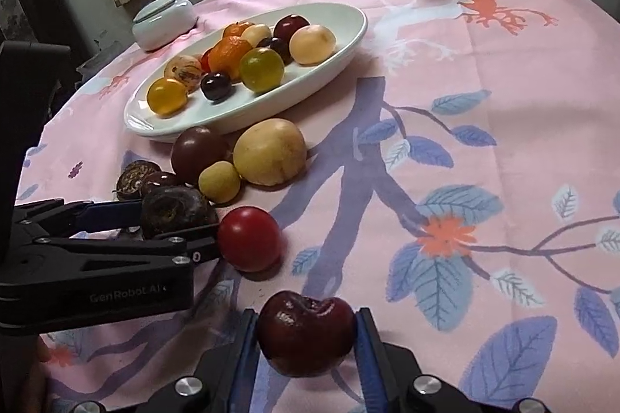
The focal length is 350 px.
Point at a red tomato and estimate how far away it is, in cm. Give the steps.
Pixel: (248, 232)
Edges: (242, 207), (256, 271)
Size in pixels = sqrt((256 - 242)^2 + (271 - 207)^2) = 66 px
Actual size ≈ 3.1 cm
Depth = focal length * actual size / size in pixels = 350 * 3.1 / 66 = 16.4 cm
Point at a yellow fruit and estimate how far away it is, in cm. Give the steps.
Pixel: (219, 183)
Edges: (203, 194), (237, 172)
Size in pixels = sqrt((237 - 203)^2 + (194 - 172)^2) = 40 px
Actual size ≈ 2.5 cm
Depth = focal length * actual size / size in pixels = 350 * 2.5 / 40 = 21.9 cm
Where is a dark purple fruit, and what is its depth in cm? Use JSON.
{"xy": [216, 84], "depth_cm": 29.2}
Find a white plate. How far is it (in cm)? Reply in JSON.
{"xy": [244, 108], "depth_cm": 22.5}
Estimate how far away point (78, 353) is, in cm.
17.0
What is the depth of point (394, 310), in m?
0.140
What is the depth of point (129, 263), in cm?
11.6
